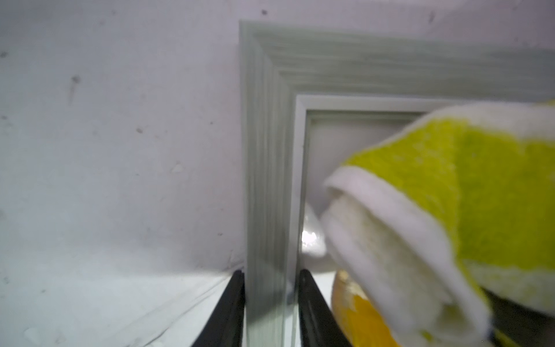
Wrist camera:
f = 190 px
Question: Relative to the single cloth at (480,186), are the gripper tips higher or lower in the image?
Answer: lower

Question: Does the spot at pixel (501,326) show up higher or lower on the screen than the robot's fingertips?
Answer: lower

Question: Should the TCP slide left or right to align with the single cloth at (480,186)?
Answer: right

